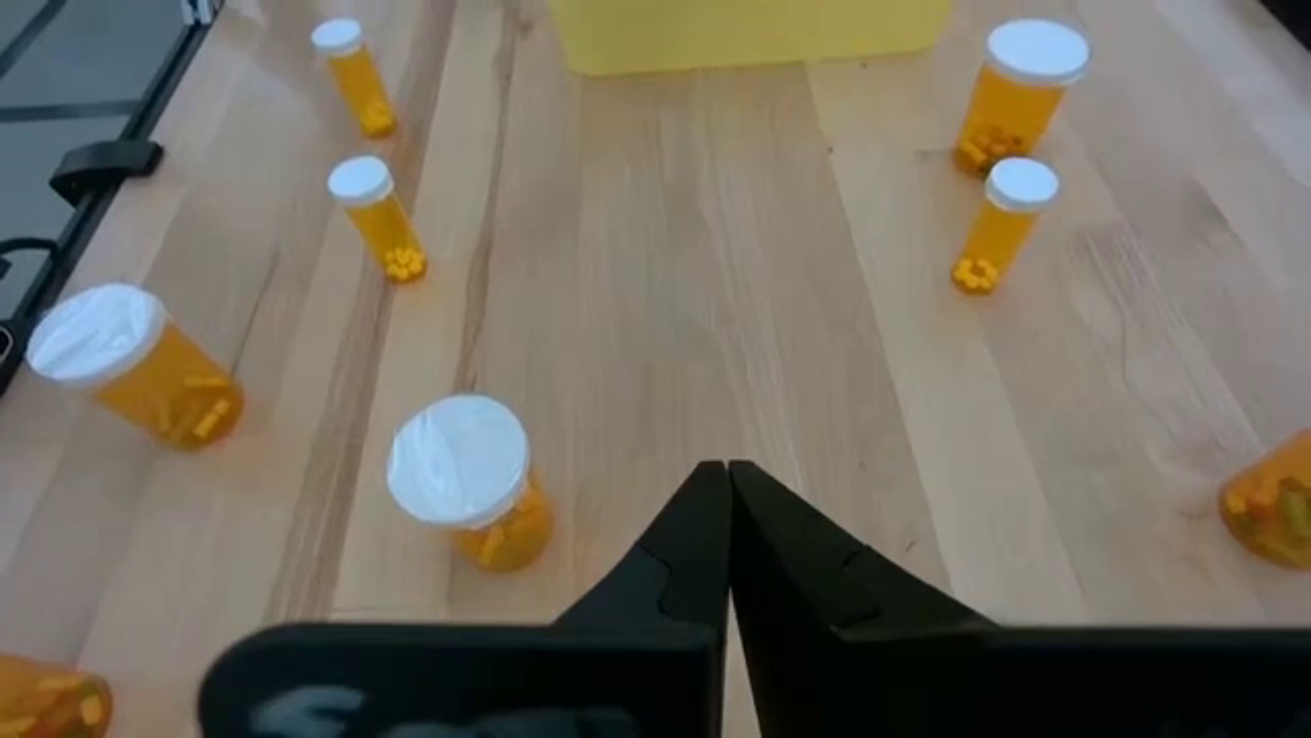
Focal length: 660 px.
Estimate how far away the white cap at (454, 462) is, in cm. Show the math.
True size ≈ 4.5 cm
Edges: (390, 462), (527, 462)
Apparent size = 527 - 390 = 137 px
Depth = focal length × true size / apparent size = 660 × 4.5 / 137 = 21.7 cm
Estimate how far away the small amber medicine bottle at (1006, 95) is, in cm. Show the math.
True size ≈ 3.9 cm
Edges: (976, 86), (1056, 111)
Apparent size = √((1056 - 976)² + (111 - 86)²) = 84 px
Depth = focal length × true size / apparent size = 660 × 3.9 / 84 = 30.6 cm
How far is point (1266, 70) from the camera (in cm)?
39.0
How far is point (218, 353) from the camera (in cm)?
32.0
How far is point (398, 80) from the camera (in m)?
0.435
